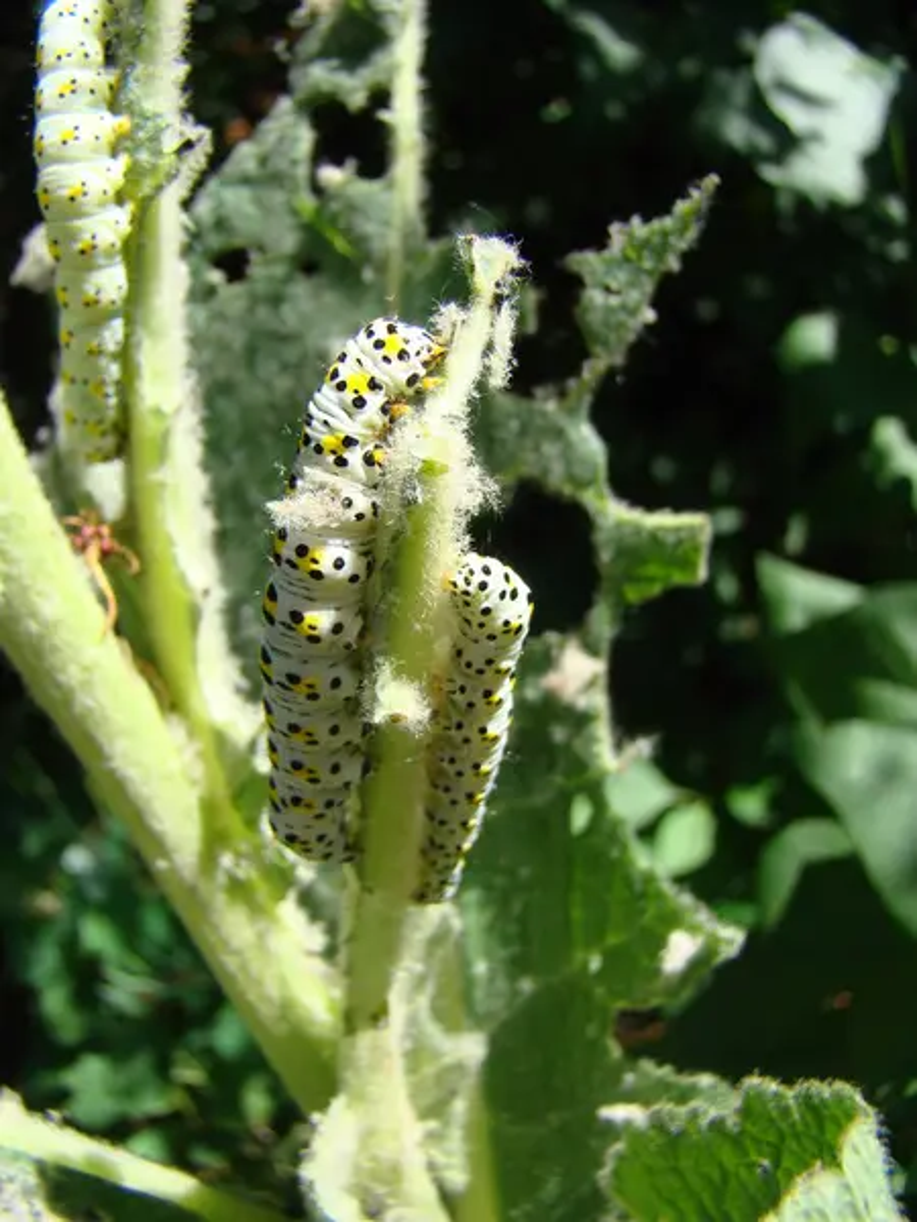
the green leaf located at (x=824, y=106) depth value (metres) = 0.410
